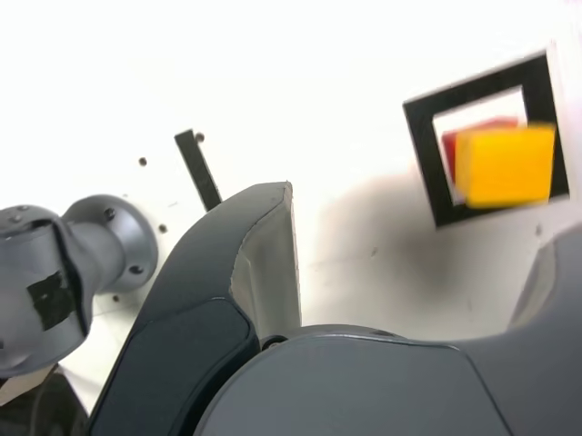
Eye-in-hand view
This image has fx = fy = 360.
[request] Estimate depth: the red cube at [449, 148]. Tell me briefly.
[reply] Approximately 26.9 cm.
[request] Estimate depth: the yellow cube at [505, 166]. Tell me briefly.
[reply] Approximately 19.8 cm.
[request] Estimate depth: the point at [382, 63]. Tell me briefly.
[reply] Approximately 26.2 cm.
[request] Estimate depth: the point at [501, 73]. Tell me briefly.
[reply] Approximately 24.8 cm.
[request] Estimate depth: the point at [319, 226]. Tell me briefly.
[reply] Approximately 31.2 cm.
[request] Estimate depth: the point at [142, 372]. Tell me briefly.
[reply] Approximately 6.4 cm.
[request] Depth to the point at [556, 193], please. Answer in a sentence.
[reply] It's 26.3 cm away.
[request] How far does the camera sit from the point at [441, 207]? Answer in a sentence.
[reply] It's about 28.4 cm away.
